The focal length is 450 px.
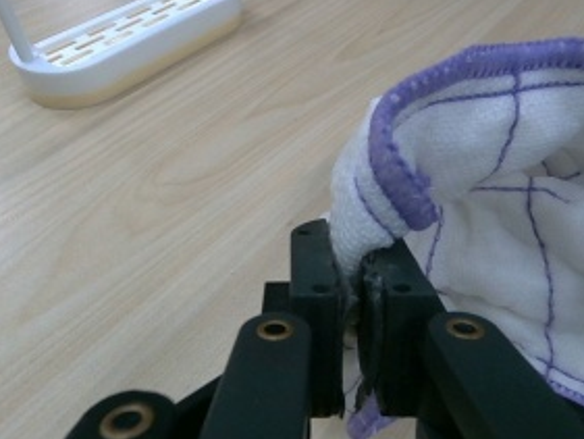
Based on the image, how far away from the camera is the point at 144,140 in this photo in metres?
0.256

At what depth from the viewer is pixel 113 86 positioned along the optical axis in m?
0.276

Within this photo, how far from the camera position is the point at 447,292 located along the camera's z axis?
13.3 cm

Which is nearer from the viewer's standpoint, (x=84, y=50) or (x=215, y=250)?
(x=215, y=250)

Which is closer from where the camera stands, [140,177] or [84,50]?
[140,177]

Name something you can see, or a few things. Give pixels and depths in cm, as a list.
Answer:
- cloth (531, 215): 13.1 cm
- tall frame handle (123, 46): 27.3 cm

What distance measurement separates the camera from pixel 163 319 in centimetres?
18.5

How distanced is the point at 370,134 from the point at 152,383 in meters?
0.129

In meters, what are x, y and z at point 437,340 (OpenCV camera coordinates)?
(0.022, 0.018, 0.068)

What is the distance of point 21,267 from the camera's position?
201 mm

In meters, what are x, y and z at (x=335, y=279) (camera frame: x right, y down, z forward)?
(0.008, 0.011, 0.084)

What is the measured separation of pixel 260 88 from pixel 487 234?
7.62 inches

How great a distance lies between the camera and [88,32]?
1.012ft

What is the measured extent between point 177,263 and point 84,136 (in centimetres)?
10.9

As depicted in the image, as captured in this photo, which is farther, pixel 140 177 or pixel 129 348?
pixel 140 177

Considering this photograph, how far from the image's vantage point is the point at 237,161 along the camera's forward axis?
24.5cm

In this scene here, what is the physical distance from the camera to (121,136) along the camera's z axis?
258 millimetres

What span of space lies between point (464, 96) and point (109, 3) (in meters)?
0.354
